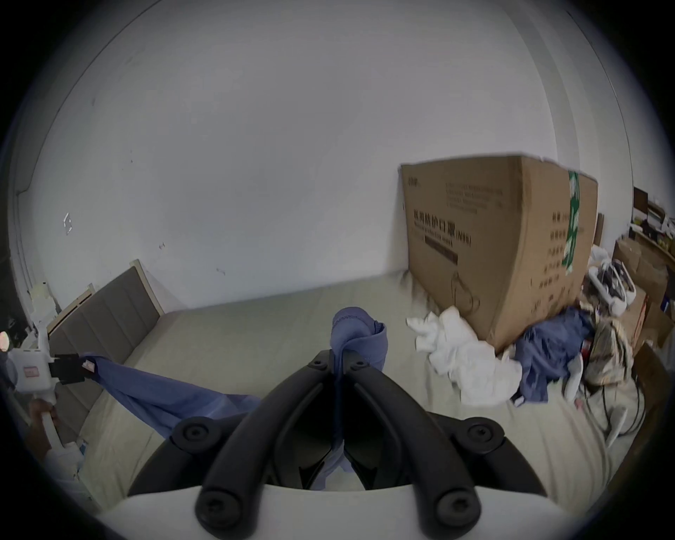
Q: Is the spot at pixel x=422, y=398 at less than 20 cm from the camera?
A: no
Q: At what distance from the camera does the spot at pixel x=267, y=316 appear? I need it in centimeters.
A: around 77.7 cm
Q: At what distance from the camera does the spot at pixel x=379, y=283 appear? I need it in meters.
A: around 0.876 m
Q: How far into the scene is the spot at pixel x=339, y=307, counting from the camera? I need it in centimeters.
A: around 75.8 cm
